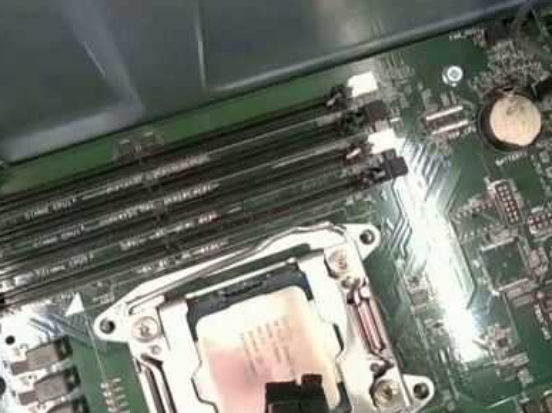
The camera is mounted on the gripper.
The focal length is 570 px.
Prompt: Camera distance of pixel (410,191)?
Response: approx. 206 millimetres

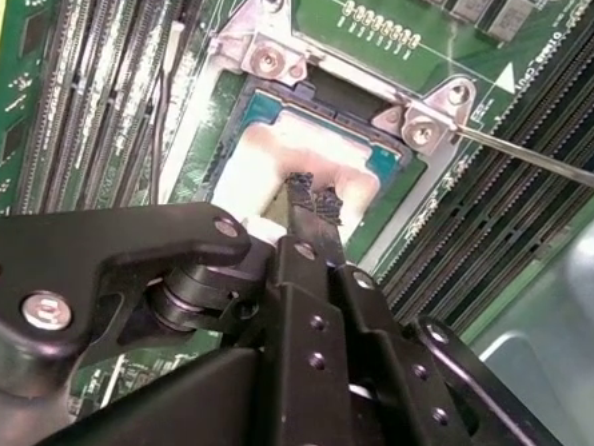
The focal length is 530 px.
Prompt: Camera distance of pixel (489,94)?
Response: approx. 150 millimetres

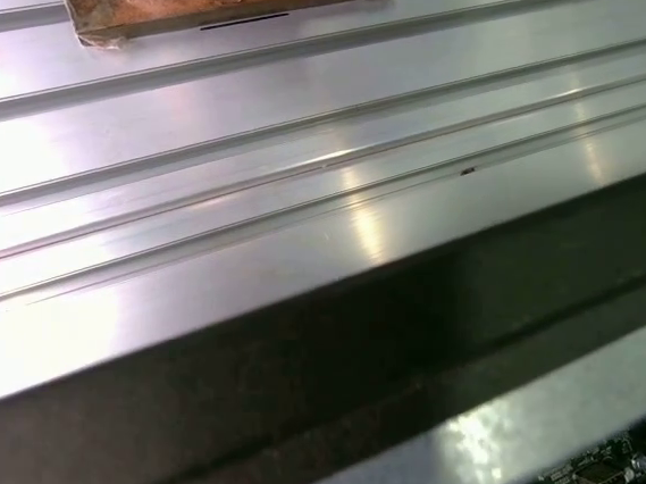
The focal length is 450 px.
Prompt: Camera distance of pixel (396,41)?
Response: approx. 237 millimetres

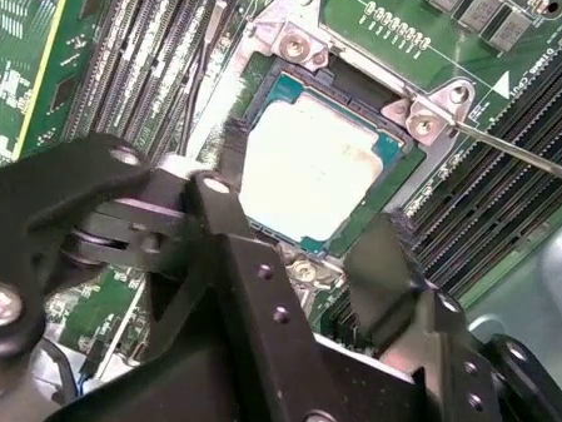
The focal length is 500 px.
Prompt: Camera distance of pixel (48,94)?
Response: approx. 137 millimetres

